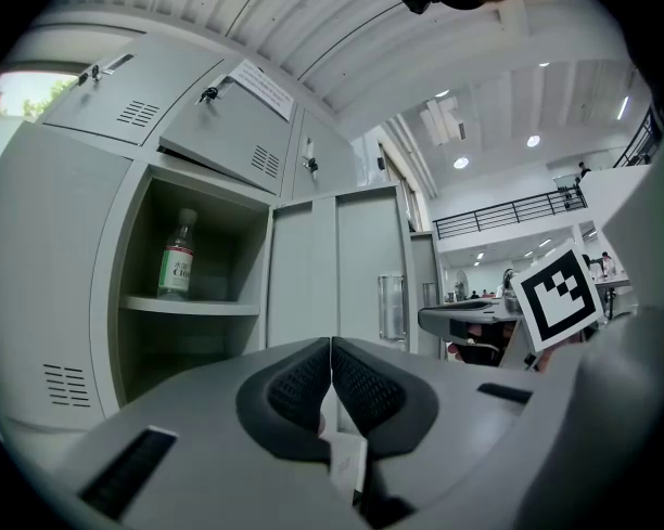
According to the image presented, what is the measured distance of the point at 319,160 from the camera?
465 mm

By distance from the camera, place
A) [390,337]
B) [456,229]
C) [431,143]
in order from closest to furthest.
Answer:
[390,337]
[431,143]
[456,229]

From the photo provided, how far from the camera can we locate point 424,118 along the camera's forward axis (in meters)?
3.268

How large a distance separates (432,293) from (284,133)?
609 mm

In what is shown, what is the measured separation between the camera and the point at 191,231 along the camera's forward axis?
302 millimetres

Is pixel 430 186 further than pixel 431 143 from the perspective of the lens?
Yes

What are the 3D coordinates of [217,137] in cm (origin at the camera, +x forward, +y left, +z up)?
(21.9, 21.5, 23.8)

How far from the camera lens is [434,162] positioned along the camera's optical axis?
190.59 inches

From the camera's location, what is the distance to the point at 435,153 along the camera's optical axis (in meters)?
4.439

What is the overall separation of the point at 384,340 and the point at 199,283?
60.2 centimetres

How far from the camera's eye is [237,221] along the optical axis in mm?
388

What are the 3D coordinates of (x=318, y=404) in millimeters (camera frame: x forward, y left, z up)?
(89, 8, -91)

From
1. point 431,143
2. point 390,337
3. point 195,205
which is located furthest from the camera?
point 431,143

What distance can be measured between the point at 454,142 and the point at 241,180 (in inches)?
262.06

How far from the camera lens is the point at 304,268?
0.274 metres

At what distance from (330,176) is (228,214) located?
33.2 centimetres

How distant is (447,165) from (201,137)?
7.496 meters

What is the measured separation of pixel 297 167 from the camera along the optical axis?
392 mm

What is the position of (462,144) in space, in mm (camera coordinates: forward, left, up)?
(3791, -4360, 3929)

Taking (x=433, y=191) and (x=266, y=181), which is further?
(x=433, y=191)

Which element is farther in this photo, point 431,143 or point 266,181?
point 431,143

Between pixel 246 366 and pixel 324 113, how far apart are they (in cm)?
185.0

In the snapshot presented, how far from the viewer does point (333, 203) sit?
26.8cm
